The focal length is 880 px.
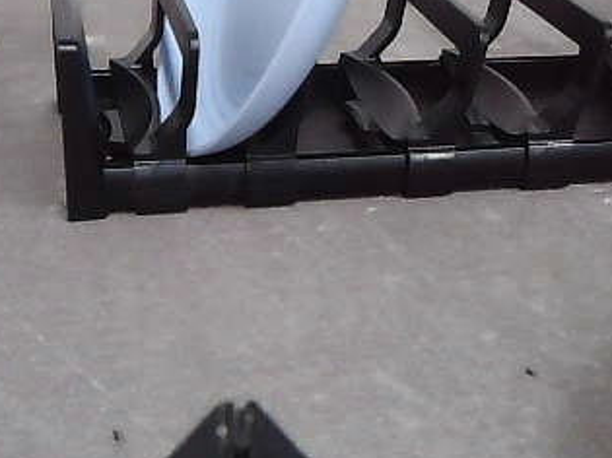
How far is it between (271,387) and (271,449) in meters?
0.188

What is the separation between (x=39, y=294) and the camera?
32.5 cm

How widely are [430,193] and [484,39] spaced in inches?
2.84

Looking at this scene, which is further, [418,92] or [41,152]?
[418,92]

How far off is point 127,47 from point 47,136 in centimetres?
12.6

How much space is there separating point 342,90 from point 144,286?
0.637ft

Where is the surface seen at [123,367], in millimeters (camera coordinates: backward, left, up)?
(-297, 62, -48)

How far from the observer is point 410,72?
19.43 inches

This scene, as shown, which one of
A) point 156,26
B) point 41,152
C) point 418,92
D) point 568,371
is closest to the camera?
point 568,371

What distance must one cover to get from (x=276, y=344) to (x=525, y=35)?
0.366m

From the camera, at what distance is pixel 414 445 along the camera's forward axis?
283 mm

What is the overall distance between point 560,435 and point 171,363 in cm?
13.1

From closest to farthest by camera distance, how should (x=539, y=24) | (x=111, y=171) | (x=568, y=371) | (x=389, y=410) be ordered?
(x=389, y=410), (x=568, y=371), (x=111, y=171), (x=539, y=24)

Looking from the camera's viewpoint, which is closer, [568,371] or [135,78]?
[568,371]

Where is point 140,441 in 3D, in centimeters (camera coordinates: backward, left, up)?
(-27.0, 5.1, -6.6)

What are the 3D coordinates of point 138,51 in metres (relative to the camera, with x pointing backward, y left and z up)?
(-0.453, 0.086, 0.092)

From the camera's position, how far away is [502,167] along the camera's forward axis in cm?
42.1

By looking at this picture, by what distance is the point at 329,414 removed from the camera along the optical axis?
0.290 metres

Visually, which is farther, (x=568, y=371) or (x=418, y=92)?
(x=418, y=92)

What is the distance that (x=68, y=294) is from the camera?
1.072 feet

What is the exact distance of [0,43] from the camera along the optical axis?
0.512m

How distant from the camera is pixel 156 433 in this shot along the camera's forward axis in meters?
0.274

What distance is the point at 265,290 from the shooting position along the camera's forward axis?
1.120 ft
